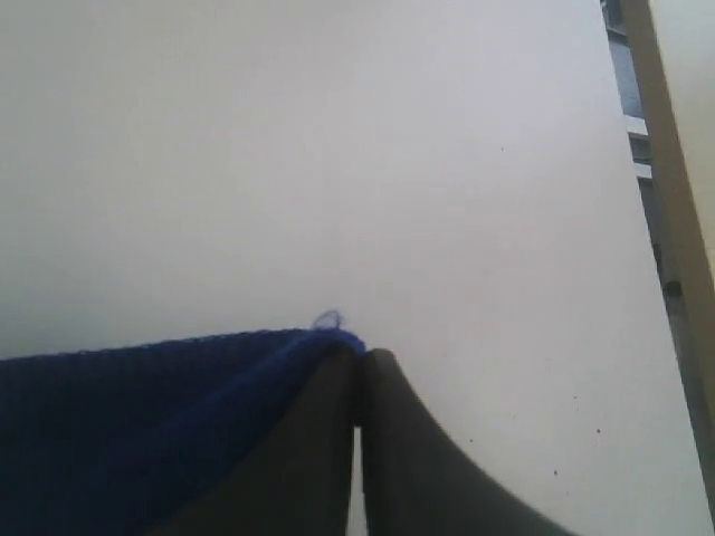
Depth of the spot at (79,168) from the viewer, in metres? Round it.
0.21
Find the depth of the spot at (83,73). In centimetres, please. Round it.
22
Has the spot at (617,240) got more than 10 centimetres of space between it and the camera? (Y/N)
Y.
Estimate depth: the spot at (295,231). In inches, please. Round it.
9
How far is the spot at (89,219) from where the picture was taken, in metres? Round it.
0.20
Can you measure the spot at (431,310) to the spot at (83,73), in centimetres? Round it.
18
